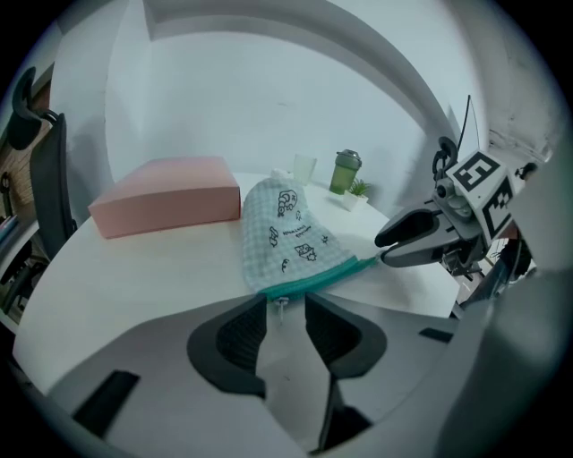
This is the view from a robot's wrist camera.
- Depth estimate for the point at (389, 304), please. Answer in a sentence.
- It's 12.9 centimeters away.
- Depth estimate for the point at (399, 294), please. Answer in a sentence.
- It's 14.2 centimeters away.
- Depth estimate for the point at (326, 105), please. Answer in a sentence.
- It's 46.8 centimeters away.
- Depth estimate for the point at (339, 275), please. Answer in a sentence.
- It's 13.8 centimeters away.
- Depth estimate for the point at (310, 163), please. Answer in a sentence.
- It's 43.0 centimeters away.
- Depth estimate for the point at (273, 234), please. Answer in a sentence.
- It's 16.0 centimeters away.
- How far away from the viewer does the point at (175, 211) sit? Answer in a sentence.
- The point at (175, 211) sits about 16.0 centimeters away.
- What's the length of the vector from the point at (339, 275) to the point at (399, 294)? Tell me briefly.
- approx 10.6 centimeters
